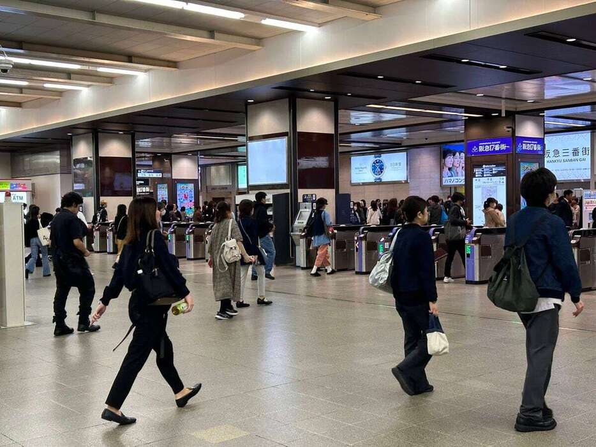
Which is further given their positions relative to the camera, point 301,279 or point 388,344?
point 301,279

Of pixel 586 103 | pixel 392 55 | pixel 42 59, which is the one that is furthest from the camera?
pixel 586 103

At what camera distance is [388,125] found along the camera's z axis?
24.7 m

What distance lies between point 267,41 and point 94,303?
682cm

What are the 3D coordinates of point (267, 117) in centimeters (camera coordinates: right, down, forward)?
(-72, -254, 1658)

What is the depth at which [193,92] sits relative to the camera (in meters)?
16.5

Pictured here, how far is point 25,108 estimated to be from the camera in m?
23.7

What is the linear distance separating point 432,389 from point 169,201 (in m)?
32.1

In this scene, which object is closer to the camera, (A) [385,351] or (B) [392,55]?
(A) [385,351]

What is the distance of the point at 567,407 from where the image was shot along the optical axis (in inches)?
185

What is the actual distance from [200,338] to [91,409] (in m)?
2.63

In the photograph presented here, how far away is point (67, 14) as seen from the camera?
11.7 metres

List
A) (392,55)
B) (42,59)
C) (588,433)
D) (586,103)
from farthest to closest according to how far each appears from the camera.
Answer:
(586,103) > (42,59) > (392,55) > (588,433)

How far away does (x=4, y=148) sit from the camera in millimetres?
29406

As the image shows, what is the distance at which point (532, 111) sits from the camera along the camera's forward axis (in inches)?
804

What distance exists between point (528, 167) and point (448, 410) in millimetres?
17433

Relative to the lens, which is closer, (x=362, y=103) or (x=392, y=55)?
(x=392, y=55)

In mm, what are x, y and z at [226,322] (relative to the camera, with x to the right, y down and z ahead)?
(-881, 1213, 8547)

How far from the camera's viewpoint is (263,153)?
1659 centimetres

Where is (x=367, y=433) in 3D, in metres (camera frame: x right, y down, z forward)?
(0.42, 1.29, 4.25)

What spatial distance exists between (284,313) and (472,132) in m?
14.3

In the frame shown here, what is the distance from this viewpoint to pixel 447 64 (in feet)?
41.3

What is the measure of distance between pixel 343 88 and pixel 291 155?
194 centimetres
